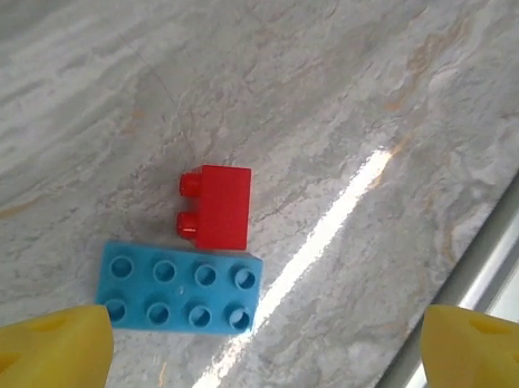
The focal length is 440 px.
Operator: After a pan to centre the light blue brick near x=179, y=285 that stops halfway, on which side of centre does the light blue brick near x=179, y=285 remain, right or left?
Robot: Left
Operator: Drag the light blue brick near x=179, y=285 horizontally toward the nearest side edge of the frame. Which of its sides is at the back, right or left?
Robot: Right
Operator: Measuring distance in pixels from the image's bottom edge, which of the light blue brick near x=179, y=285 or the smaller red brick near x=217, y=206 is farther?
Robot: The smaller red brick
Operator: Which of the light blue brick near x=179, y=285 or the smaller red brick near x=217, y=206 sits with a smaller gap to the image's upper border?
Robot: The smaller red brick
